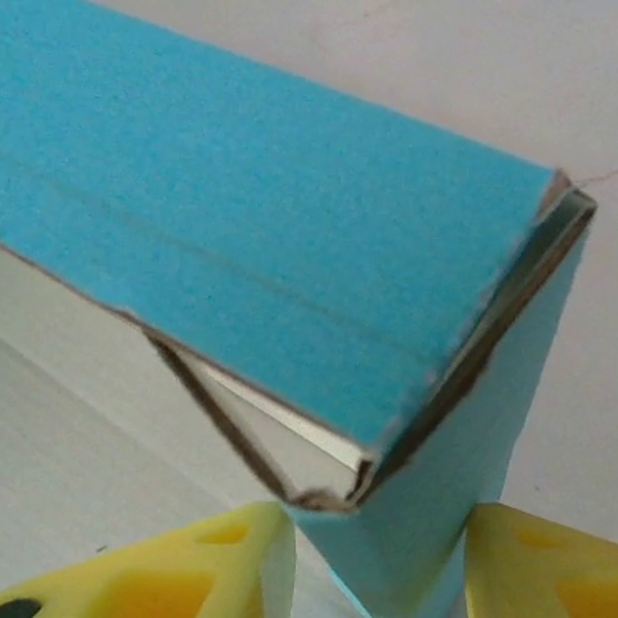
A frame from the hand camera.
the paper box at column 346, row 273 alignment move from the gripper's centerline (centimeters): left by 0, then up by 5
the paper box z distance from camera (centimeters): 5
